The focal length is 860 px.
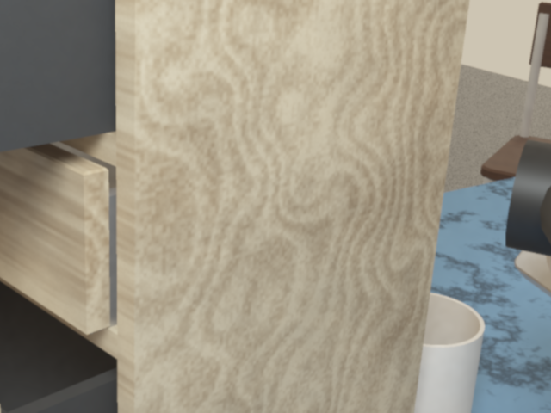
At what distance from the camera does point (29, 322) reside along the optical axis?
56.4 centimetres

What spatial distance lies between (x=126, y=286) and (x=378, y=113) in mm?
165

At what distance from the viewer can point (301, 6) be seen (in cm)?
38.5

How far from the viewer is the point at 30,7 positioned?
31.4 centimetres

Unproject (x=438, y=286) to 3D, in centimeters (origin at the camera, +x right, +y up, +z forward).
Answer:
(17.1, -8.4, 89.8)

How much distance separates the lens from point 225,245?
1.294 feet

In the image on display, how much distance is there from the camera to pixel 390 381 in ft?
1.771

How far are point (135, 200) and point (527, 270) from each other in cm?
30.8

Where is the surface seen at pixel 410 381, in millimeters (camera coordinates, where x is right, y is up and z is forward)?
(88, -114, 559)

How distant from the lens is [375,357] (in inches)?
20.42

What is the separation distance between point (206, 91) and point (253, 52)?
0.030m

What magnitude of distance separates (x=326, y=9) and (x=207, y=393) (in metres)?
0.191

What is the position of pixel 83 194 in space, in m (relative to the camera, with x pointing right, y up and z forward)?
(-0.078, 0.005, 0.353)

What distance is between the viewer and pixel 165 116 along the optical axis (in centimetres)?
34.7

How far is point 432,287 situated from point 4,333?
481 mm

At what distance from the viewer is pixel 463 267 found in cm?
94.9

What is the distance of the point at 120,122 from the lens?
0.344 metres
